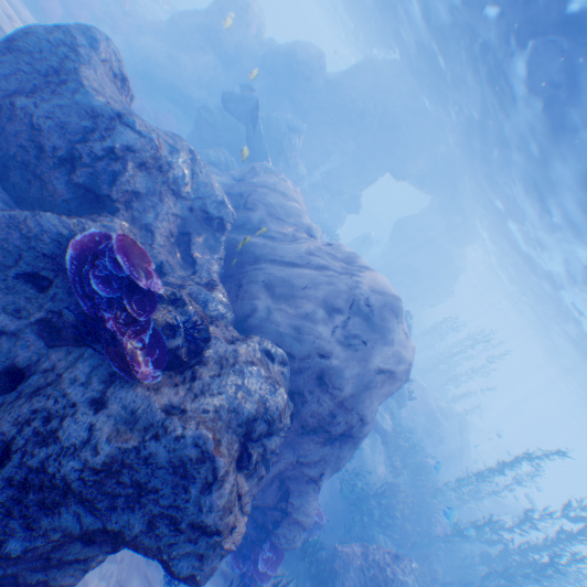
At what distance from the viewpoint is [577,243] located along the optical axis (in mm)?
16507

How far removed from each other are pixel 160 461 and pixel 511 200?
24116 mm

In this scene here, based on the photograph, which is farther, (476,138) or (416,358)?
(416,358)

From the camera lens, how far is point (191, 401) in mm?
4587

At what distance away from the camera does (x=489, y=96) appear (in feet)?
52.1

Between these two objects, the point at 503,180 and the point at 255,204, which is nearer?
the point at 255,204

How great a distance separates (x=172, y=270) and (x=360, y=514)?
11560mm

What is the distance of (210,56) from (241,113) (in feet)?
26.6

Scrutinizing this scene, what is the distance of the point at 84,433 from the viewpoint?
12.2ft

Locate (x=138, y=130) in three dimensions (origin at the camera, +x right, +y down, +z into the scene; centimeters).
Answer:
(-297, -312, 681)

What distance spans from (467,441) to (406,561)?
76.9 ft

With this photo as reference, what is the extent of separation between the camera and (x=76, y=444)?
3.62 m

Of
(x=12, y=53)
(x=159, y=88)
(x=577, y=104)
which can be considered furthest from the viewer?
(x=159, y=88)

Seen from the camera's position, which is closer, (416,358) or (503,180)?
(503,180)

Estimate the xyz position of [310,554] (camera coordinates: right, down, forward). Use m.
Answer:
(0.50, 7.65, 10.23)

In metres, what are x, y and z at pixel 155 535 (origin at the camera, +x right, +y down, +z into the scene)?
(-1.49, 2.61, 3.75)

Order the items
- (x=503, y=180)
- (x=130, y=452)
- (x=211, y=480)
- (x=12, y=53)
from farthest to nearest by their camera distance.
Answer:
(x=503, y=180) > (x=12, y=53) > (x=211, y=480) > (x=130, y=452)

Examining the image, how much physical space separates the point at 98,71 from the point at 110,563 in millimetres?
9259

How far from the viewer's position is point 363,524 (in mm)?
12618

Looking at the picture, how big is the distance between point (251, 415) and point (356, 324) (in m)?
3.85

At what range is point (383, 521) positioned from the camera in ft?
46.7

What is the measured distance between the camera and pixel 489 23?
12.5 m

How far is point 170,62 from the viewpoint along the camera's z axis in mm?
22255
